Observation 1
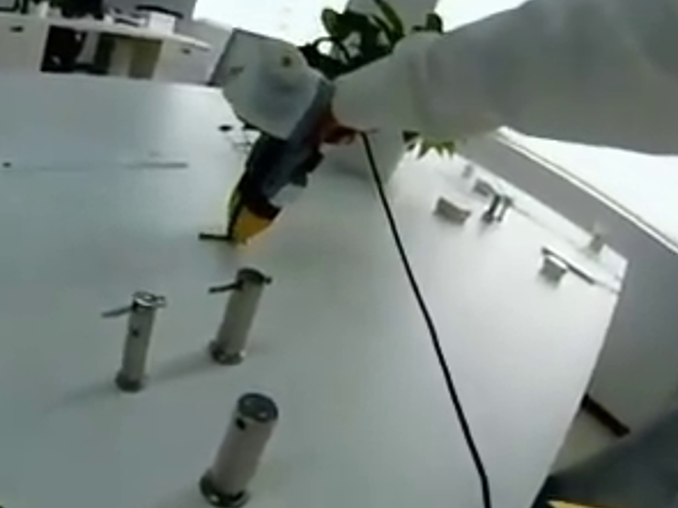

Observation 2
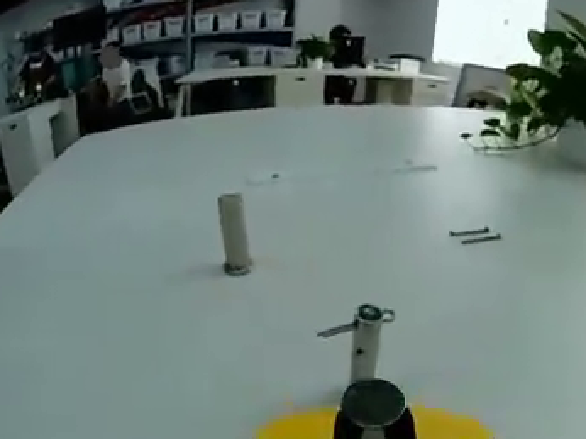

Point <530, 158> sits 0.6 meters from the camera.
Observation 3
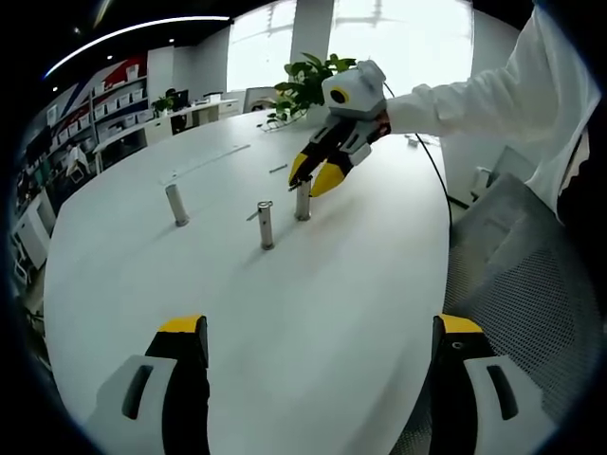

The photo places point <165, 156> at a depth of 0.5 meters.
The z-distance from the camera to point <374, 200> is 0.4 meters.
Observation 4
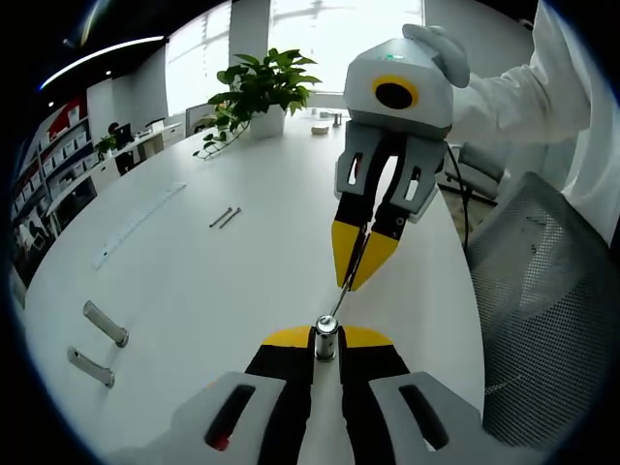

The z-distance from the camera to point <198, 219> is 0.3 meters.
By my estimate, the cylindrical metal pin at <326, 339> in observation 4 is 0.1 meters from the camera.
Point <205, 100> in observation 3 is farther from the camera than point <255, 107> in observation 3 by 1.0 meters.
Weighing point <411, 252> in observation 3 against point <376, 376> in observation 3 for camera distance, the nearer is point <376, 376> in observation 3.
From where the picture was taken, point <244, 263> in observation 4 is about 0.2 meters away.
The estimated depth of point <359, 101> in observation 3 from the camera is 0.2 meters.
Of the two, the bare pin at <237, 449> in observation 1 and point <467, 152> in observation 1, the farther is point <467, 152> in observation 1.
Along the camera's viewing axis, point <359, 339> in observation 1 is 0.4 meters out.
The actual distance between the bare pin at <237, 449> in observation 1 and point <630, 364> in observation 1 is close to 2.4 meters.
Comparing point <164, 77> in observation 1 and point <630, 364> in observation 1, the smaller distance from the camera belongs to point <630, 364> in observation 1.
